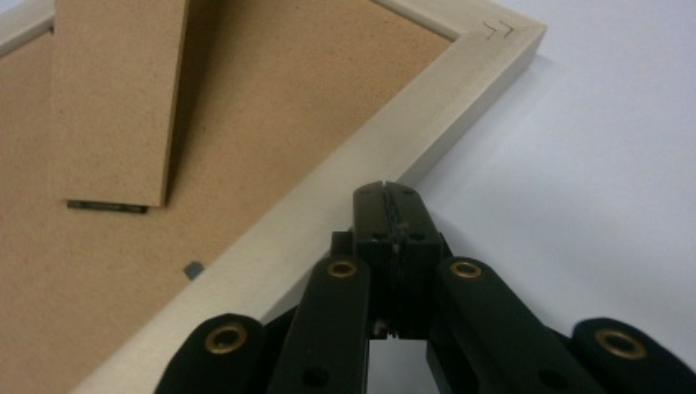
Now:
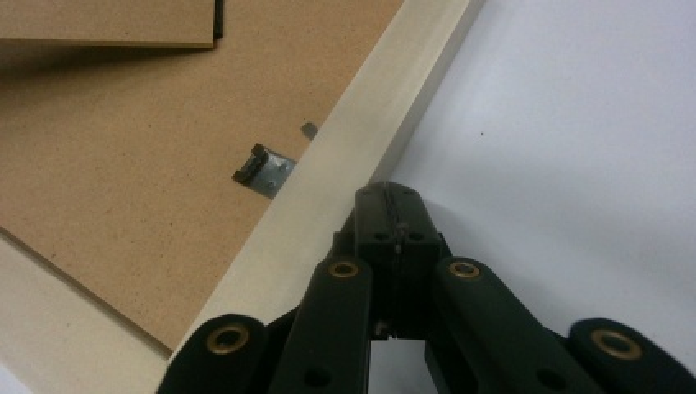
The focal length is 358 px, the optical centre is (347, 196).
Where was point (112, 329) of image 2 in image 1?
out of view
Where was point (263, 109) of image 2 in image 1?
hidden
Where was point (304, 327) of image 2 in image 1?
on the gripper
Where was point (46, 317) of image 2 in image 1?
out of view
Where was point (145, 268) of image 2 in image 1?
out of view
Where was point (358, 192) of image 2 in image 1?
moved
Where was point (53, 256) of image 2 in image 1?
out of view
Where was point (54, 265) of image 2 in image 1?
out of view
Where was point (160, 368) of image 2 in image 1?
out of view
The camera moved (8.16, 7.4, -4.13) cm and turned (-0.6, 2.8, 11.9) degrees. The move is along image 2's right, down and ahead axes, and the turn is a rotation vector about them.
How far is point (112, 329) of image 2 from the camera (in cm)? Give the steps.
Same point in image 1: out of view, so can't triangulate
Depth ≈ 11.2 cm
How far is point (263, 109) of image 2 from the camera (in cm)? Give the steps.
Same point in image 1: hidden, so can't triangulate
Depth ≈ 15.5 cm
